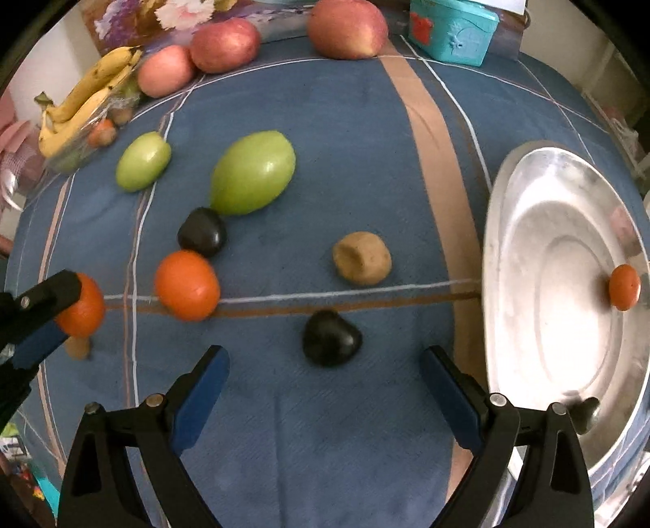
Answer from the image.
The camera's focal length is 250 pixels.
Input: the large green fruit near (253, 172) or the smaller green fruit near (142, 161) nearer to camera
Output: Looking at the large green fruit near (253, 172) and the smaller green fruit near (142, 161), the camera sits closer to the large green fruit.
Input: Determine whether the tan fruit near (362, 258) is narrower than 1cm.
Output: No.
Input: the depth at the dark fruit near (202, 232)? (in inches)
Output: The depth of the dark fruit near (202, 232) is 4.7in.
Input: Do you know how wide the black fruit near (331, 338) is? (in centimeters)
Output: The estimated width of the black fruit near (331, 338) is 2.6cm.
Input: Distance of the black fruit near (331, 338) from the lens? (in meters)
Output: The black fruit near (331, 338) has a depth from the camera of 0.104m.
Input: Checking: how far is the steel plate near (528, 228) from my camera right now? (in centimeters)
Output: The depth of the steel plate near (528, 228) is 11.8cm.
